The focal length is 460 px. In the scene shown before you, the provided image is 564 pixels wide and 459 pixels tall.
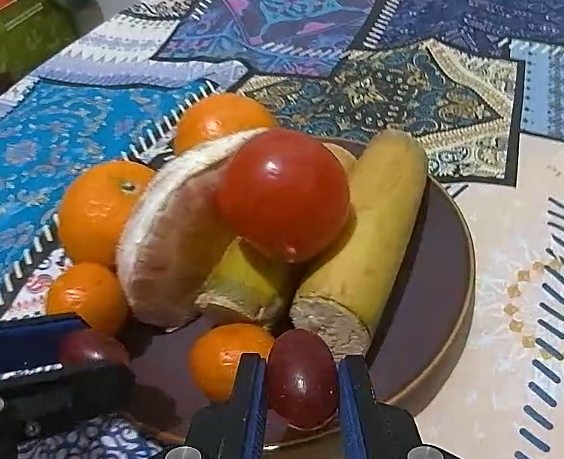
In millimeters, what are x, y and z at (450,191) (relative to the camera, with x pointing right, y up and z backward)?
(93, 22, -246)

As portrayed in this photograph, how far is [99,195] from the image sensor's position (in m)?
0.205

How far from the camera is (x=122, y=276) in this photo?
184 millimetres

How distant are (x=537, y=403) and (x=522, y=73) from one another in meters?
0.286

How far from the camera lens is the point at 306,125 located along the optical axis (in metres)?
0.327

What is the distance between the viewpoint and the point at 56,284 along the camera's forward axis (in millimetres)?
181

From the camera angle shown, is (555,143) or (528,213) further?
(555,143)

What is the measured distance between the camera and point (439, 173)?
26.1cm

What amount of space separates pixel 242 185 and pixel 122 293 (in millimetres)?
70

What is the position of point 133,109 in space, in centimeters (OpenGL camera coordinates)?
(-13.4, 10.9, -39.4)

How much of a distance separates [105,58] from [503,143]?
419 mm

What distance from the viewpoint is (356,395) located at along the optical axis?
98 mm

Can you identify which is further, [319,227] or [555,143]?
[555,143]

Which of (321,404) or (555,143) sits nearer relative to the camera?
(321,404)

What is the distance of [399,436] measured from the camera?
0.277 feet

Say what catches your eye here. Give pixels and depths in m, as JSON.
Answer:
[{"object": "dark brown plate", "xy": [442, 287], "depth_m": 0.184}]

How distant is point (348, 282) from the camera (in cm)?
16.6
